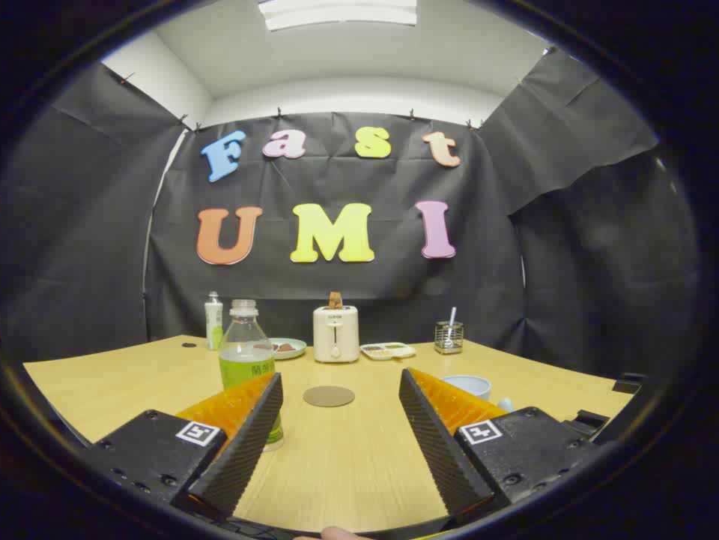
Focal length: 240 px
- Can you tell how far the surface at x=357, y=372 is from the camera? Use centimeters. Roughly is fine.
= 52
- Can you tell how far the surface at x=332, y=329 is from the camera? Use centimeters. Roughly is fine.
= 61
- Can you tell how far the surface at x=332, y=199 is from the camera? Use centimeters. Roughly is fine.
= 98
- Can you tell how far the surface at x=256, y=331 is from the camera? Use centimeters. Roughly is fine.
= 21
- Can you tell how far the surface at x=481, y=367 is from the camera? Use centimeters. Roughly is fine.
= 50
